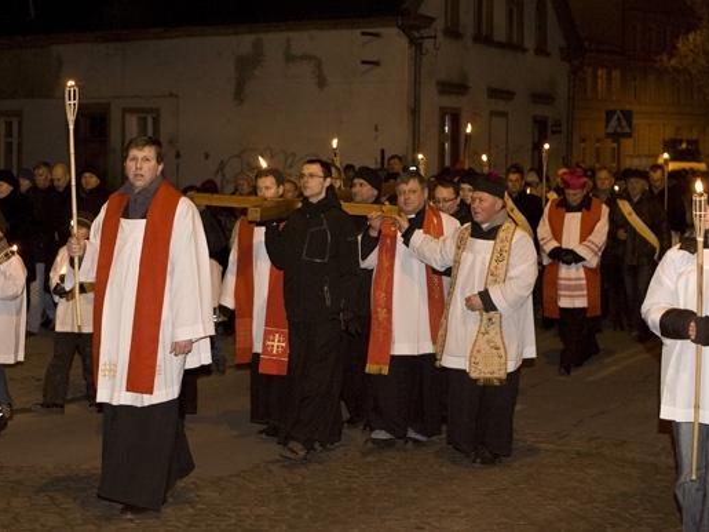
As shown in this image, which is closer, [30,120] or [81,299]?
[81,299]

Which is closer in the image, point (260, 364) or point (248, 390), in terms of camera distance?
point (260, 364)

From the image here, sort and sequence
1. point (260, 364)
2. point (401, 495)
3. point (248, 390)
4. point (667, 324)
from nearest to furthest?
point (667, 324), point (401, 495), point (260, 364), point (248, 390)

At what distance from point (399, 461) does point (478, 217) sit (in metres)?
1.68

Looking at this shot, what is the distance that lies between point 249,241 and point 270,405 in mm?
1276

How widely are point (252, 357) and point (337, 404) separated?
1.27 m

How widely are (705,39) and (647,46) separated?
38.0ft

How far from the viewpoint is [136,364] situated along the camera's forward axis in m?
8.14

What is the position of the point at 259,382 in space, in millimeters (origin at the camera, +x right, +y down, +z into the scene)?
(-695, 852, 11025)

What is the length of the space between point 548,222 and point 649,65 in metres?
32.1

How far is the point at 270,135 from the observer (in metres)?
27.6

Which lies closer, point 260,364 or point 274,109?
point 260,364

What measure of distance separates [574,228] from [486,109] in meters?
15.5

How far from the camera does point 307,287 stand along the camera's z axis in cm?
999

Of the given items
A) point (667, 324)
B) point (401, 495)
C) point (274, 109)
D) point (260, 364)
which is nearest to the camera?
point (667, 324)

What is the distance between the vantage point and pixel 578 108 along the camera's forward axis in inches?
1534

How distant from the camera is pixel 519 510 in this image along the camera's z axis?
8506mm

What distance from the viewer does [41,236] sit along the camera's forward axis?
16.6 meters

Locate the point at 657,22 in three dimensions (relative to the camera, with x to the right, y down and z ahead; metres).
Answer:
(9.82, -7.88, 48.82)

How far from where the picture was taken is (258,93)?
27660 millimetres

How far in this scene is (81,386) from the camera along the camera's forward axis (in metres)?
12.9

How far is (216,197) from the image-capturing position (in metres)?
10.3

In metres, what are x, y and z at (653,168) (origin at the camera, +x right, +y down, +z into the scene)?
(3.77, -1.23, 19.01)
